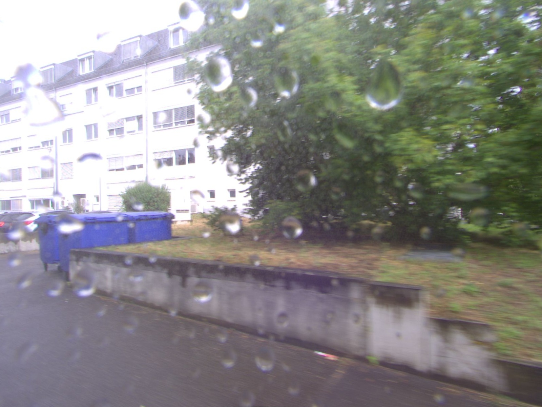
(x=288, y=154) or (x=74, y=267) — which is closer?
(x=74, y=267)

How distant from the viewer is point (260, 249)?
5686 millimetres

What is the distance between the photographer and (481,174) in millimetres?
4579

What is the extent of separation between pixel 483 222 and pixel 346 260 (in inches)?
98.3

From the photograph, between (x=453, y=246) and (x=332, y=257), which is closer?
(x=332, y=257)

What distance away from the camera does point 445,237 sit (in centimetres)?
664

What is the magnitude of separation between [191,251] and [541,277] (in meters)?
4.68

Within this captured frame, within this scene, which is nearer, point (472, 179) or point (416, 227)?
point (472, 179)

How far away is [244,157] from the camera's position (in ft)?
23.3

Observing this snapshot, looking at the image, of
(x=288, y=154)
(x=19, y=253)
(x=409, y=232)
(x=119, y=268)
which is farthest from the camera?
(x=19, y=253)

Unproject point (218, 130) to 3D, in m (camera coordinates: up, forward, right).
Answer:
(1.36, 6.44, -1.02)

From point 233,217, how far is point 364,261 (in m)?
4.35

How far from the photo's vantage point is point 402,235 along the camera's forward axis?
7.23m

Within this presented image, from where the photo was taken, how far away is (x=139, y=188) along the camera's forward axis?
20.2 m

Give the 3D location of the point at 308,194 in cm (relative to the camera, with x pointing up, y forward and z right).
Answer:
(18, 707, 79)

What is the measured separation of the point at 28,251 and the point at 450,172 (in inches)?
507

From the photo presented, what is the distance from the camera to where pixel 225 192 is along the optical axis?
23194 mm

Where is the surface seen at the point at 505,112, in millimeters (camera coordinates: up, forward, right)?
(1614, 6385, 4321)

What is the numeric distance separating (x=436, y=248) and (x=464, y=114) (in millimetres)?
2465

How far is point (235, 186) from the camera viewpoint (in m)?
22.8

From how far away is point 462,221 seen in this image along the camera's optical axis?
21.6 ft

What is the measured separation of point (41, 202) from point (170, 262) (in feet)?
114

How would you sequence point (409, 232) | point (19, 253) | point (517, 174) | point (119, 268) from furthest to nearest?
1. point (19, 253)
2. point (409, 232)
3. point (119, 268)
4. point (517, 174)
